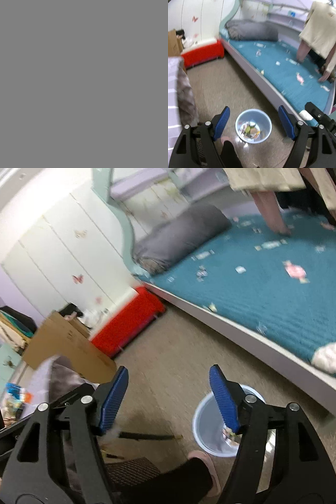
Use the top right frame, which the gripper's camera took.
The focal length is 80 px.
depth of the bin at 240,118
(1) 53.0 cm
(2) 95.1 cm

1

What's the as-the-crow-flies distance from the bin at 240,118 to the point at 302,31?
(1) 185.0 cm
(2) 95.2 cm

2

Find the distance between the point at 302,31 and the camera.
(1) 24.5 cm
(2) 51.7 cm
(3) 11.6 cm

2

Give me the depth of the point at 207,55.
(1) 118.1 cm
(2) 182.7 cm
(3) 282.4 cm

1

